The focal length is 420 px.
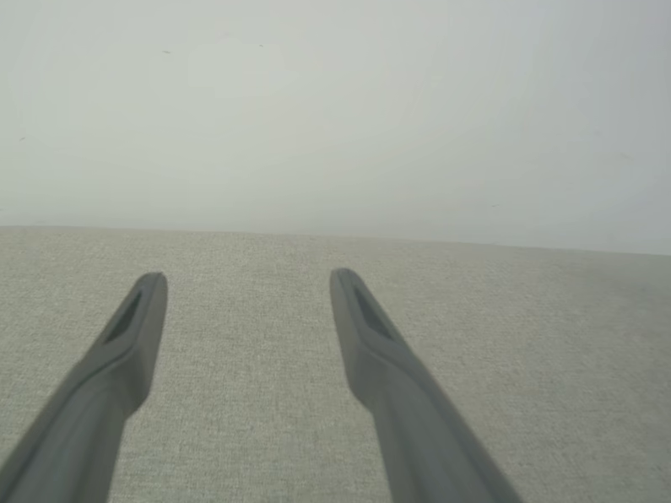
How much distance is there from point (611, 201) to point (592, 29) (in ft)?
0.854

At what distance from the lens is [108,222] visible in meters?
0.587

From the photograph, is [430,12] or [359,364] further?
[430,12]

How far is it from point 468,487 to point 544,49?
0.639m

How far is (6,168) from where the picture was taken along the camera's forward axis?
52.7 cm

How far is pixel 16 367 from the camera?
0.232m

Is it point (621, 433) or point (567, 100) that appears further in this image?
point (567, 100)

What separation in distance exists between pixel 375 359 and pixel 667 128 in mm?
765

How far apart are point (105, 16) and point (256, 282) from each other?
1.290 ft

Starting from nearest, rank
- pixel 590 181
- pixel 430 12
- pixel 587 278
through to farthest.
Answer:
1. pixel 587 278
2. pixel 430 12
3. pixel 590 181

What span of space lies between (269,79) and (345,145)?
13.6cm

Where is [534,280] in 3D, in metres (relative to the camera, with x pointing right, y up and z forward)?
(0.183, -0.027, 0.418)

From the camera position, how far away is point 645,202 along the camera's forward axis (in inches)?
27.98

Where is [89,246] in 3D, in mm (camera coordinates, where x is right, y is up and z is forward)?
(-243, 6, 379)

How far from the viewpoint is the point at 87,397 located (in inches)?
2.46

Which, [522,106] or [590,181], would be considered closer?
[522,106]

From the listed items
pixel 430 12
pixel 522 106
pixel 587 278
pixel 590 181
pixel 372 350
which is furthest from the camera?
pixel 590 181

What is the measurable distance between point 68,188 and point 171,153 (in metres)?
0.169

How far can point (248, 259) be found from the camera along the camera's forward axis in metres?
0.386

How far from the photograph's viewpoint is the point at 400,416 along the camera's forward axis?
72 millimetres

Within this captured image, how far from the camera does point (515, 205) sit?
0.678 metres

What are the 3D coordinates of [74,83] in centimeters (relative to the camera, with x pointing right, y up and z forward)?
(-33.8, 22.1, 49.1)

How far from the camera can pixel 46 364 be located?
9.36 inches
